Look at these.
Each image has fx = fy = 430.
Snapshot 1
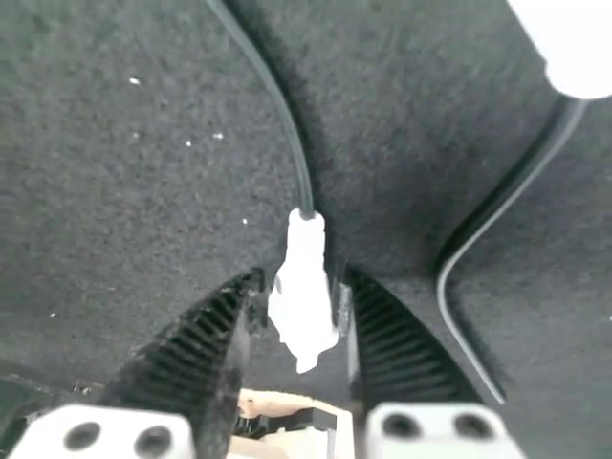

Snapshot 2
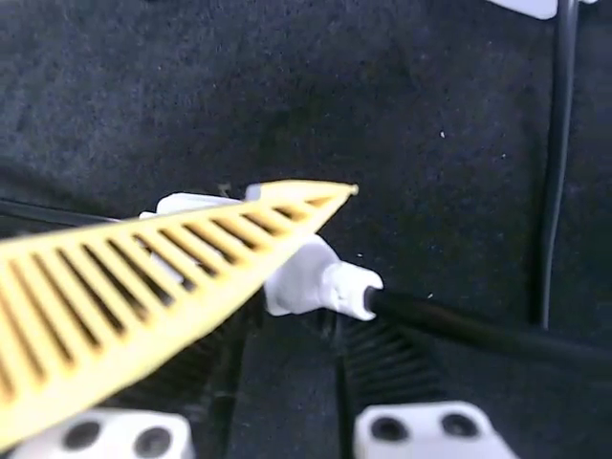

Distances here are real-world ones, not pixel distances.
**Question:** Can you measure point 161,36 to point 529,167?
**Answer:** Around 5.1 in.

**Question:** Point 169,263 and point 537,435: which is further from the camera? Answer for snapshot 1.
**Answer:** Point 537,435.

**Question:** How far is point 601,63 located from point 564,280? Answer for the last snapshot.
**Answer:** Around 2.9 in.

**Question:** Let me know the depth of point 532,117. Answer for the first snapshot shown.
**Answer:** Around 3.5 in.

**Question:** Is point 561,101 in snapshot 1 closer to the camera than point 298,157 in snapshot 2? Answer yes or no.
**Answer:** Yes.

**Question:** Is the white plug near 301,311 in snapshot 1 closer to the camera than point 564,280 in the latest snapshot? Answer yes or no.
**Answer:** Yes.

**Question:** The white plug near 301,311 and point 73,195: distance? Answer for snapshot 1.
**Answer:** Around 2.7 in.

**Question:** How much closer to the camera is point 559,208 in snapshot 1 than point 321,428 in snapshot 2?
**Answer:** 2.3 in.

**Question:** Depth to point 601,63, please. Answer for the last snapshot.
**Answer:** Around 5.5 in.

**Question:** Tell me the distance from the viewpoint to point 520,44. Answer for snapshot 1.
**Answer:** Around 3.1 in.

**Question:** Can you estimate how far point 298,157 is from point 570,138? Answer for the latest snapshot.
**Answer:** Around 3.6 in.

